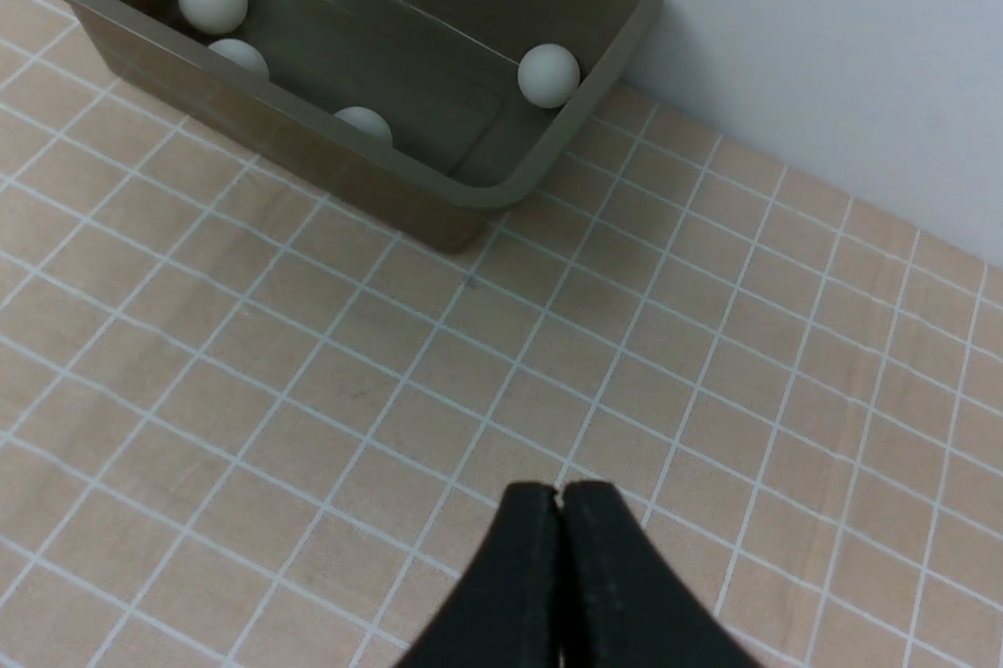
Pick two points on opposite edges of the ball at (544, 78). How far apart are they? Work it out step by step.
Physical span ≈ 3.8 cm
Endpoints: (526, 97), (570, 53)
Span in the image = √((570 - 526)² + (97 - 53)²) = 62 px
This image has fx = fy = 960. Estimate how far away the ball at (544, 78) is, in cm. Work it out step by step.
Distance = focal length × physical span / span in the image = 960 × 3.8 / 62 = 58.8 cm
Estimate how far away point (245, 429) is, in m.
0.468
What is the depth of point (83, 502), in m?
0.435
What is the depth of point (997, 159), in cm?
58.0
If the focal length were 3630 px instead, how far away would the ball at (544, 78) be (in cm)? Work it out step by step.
Distance = focal length × physical span / span in the image = 3630 × 3.8 / 62 = 222.5 cm
